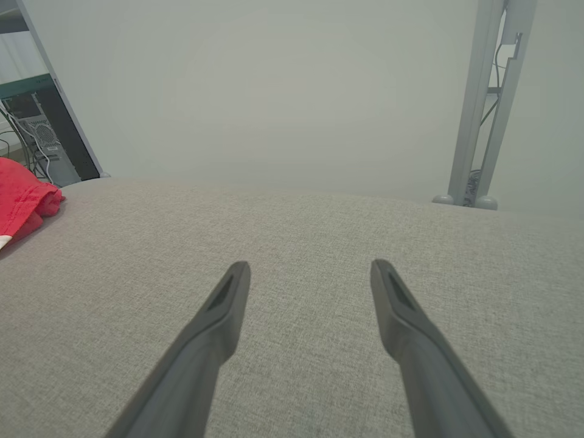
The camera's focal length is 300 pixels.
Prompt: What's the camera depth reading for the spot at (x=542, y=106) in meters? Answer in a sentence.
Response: The estimated depth of the spot at (x=542, y=106) from the camera is 0.447 meters.

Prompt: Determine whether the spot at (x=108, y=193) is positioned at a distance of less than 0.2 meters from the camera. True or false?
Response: False

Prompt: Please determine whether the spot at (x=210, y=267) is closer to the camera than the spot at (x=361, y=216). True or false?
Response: True

